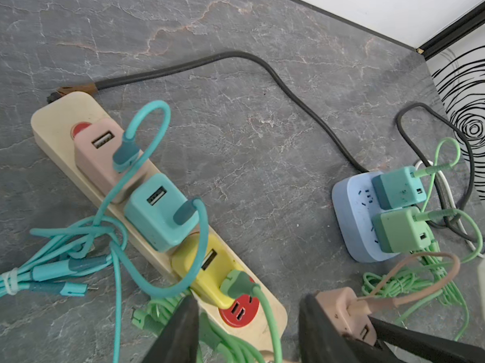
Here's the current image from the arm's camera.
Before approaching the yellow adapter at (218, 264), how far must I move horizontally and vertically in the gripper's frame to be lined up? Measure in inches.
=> Left 0.8 inches and down 1.9 inches
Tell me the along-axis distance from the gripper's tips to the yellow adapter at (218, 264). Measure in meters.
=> About 0.058 meters
